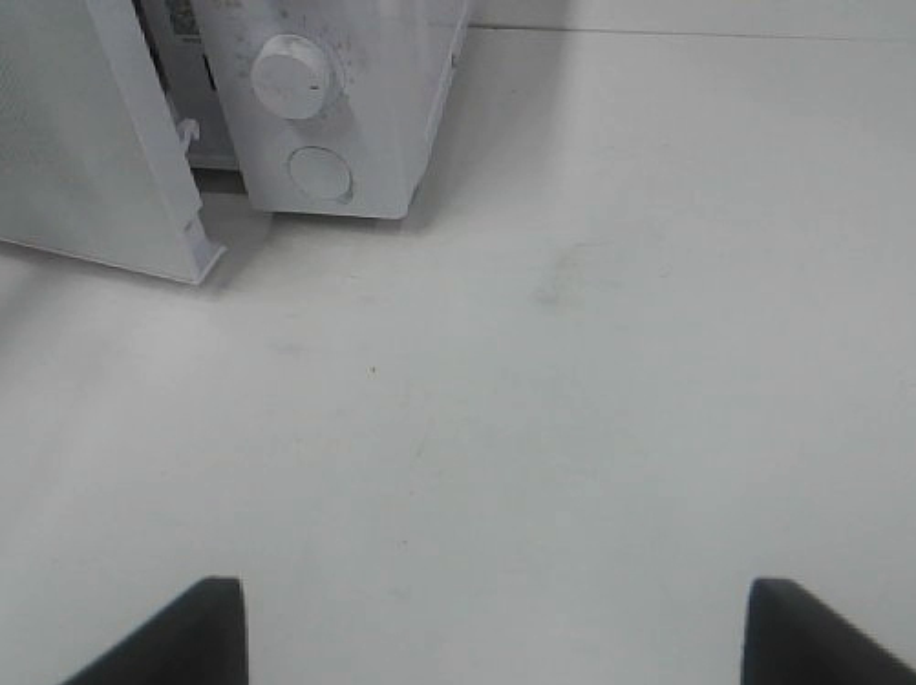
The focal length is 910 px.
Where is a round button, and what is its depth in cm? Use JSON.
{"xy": [297, 81], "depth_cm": 44.1}
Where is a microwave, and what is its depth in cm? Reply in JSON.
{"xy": [68, 117], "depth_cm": 42.5}
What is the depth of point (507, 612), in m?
0.377
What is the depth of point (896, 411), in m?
0.440
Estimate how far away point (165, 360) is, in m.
0.476
